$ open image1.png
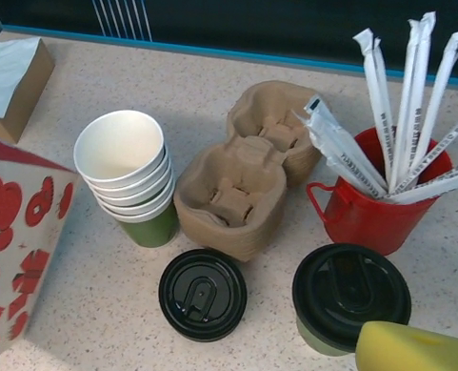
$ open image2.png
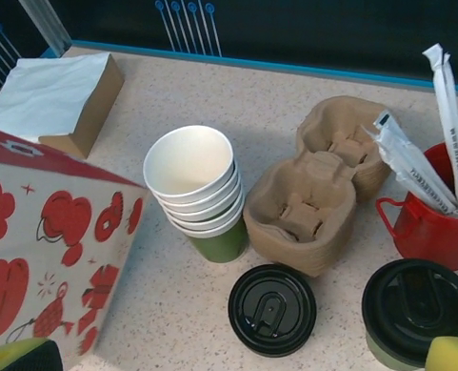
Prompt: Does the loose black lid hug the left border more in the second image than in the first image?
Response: no

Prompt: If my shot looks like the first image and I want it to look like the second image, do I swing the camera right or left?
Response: left

